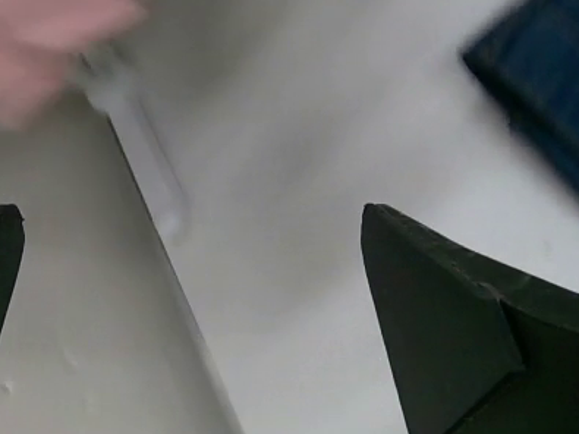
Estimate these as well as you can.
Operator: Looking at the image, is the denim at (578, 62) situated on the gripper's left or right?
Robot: Horizontally, the denim at (578, 62) is offset from the gripper to the right.
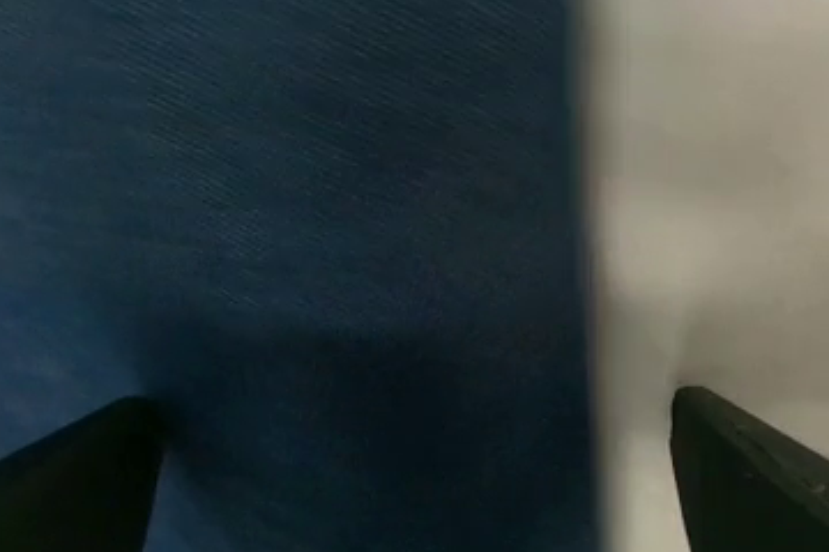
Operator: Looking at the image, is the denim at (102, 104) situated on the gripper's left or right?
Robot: Horizontally, the denim at (102, 104) is offset from the gripper to the left.
